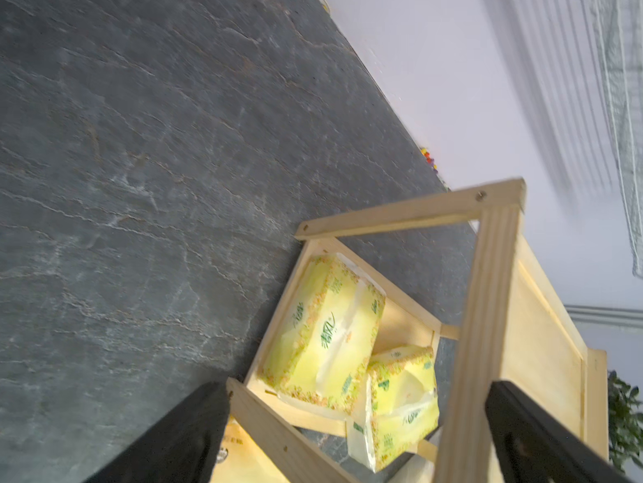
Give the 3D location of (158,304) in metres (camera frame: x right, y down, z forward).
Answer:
(-0.131, 0.048, 0.243)

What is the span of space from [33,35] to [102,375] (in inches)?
8.91

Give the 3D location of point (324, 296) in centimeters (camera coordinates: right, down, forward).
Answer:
(0.5, 4.8, 26.1)

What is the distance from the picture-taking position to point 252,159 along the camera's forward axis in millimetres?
296

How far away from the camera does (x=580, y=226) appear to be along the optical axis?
0.50 m

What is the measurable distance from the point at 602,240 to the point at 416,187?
417 millimetres

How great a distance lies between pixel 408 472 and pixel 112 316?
431 millimetres

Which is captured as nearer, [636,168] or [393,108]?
[636,168]

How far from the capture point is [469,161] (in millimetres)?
486

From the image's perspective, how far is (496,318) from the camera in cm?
11.7

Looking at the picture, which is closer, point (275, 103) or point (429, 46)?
point (275, 103)

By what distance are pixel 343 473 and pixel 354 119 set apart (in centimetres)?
36.8

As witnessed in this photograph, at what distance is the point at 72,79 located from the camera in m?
0.22

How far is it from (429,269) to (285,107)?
33.7cm

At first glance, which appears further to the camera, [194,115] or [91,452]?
[194,115]

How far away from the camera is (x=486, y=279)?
128 millimetres

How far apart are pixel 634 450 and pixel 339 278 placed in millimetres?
700

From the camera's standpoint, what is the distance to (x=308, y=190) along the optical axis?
0.34 m

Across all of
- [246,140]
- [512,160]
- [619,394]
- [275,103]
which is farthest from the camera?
[619,394]

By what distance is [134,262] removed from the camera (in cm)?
23.6

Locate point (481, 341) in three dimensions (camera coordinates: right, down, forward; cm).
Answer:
(7.2, 4.2, 11.6)

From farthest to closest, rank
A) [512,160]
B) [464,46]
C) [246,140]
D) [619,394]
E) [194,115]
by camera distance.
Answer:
[619,394] > [512,160] > [464,46] > [246,140] > [194,115]

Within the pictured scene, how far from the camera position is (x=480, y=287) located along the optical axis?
0.13 metres
